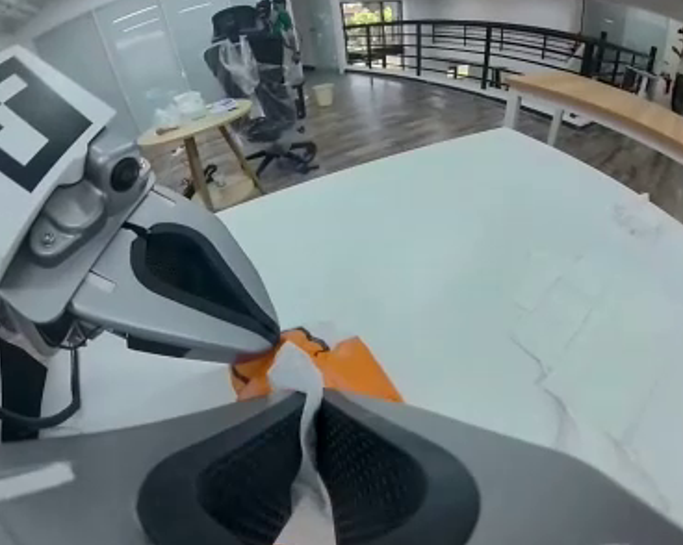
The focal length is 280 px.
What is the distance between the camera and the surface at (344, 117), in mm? 2715
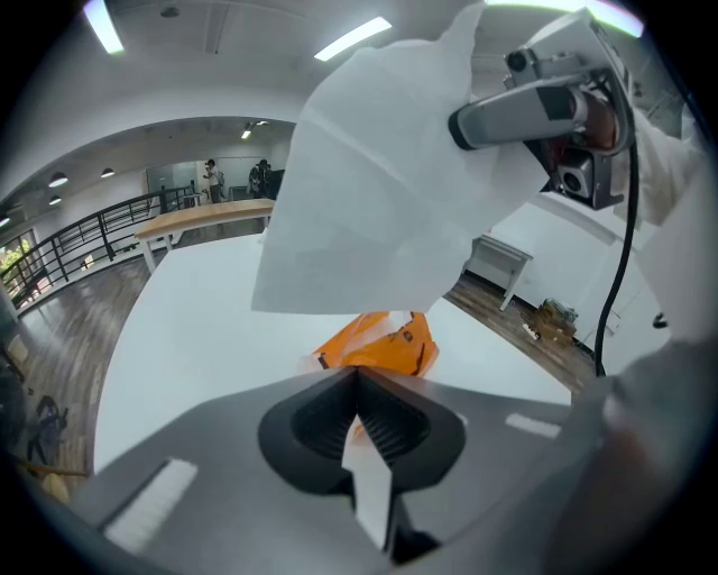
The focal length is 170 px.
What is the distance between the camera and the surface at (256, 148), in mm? 3530
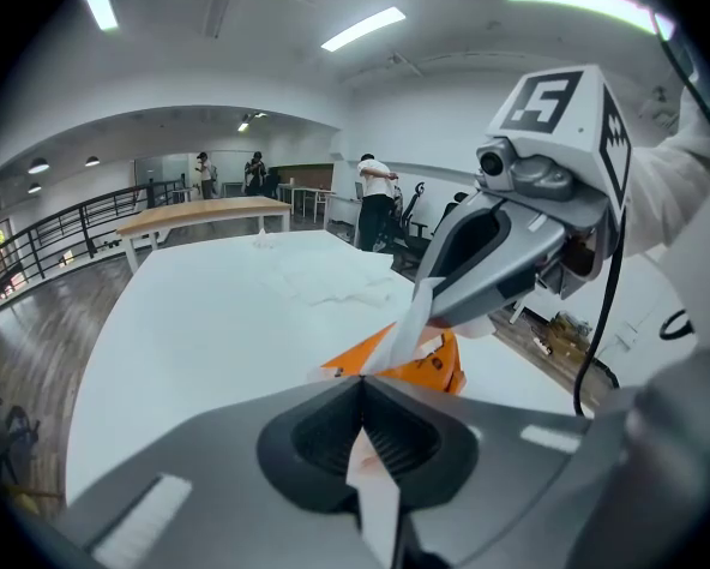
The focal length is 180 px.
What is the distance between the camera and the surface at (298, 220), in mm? 3736
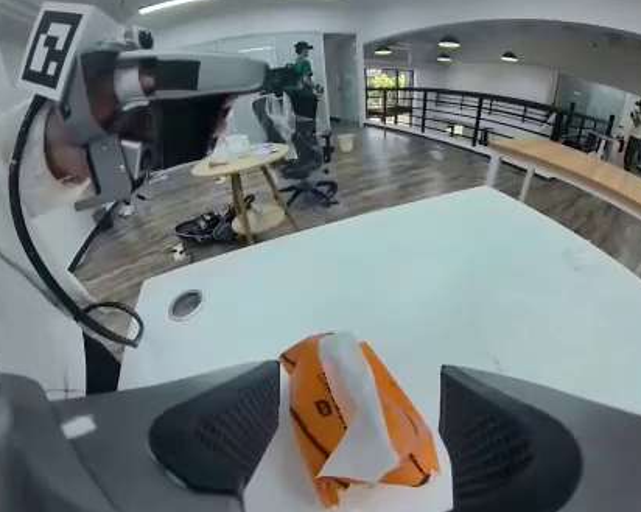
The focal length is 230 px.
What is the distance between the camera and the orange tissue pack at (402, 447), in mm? 121
